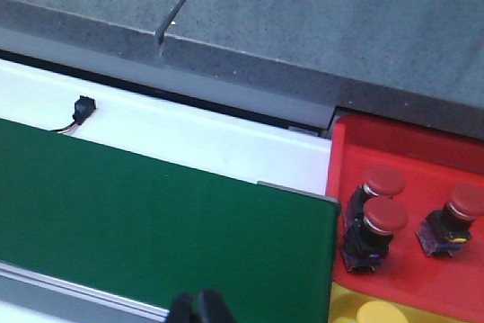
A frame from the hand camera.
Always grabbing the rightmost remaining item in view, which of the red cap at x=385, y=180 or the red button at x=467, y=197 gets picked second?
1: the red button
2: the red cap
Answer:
2
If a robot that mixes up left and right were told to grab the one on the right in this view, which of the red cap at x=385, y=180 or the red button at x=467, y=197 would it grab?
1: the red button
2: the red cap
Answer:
2
